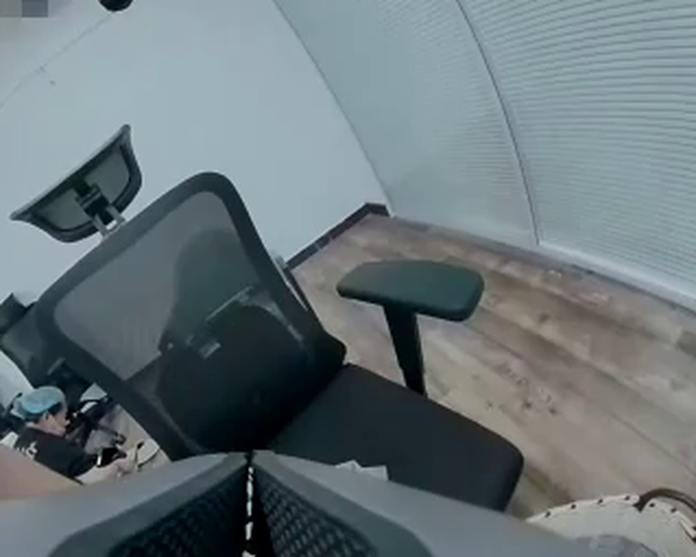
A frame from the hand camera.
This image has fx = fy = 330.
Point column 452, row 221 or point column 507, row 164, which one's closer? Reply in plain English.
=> Point column 507, row 164, I think.
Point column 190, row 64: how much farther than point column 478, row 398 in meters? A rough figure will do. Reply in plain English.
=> Roughly 0.6 m farther from the camera.
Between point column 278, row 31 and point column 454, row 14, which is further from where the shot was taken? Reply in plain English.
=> Point column 278, row 31 is more distant.
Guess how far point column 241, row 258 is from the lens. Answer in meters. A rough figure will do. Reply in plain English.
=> It's 0.7 m away.
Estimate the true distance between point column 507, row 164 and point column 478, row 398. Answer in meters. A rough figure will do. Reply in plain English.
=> Around 0.9 m, point to point.
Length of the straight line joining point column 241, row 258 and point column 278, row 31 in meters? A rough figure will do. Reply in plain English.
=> Roughly 1.9 m.
